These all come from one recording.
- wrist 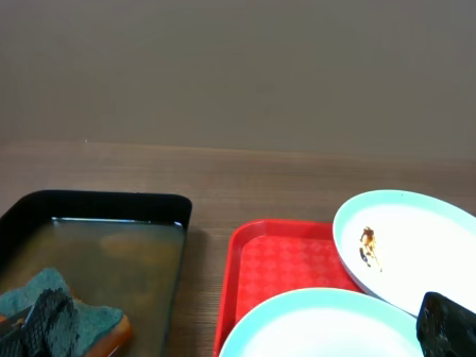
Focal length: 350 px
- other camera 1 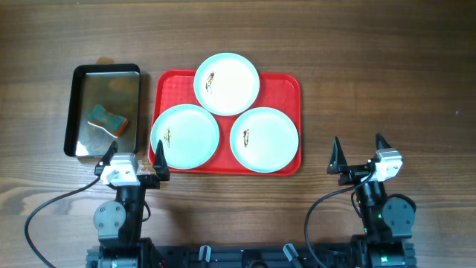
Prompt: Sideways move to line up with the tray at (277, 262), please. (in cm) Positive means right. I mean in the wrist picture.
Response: +3.2

